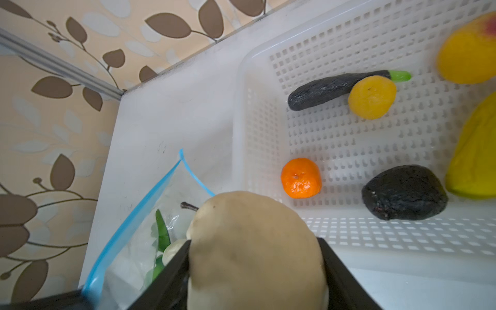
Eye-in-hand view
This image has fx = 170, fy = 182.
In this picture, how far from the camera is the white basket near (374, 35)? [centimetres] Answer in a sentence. The white basket near (374, 35) is at a depth of 23.1 centimetres.
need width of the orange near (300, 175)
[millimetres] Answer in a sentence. Edge to edge, the orange near (300, 175) spans 54 millimetres.
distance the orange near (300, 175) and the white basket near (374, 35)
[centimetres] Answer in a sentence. The vector from the orange near (300, 175) to the white basket near (374, 35) has a length of 20.1 centimetres.
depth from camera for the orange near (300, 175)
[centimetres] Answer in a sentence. Relative to the camera, the orange near (300, 175) sits at a depth of 24.1 centimetres.
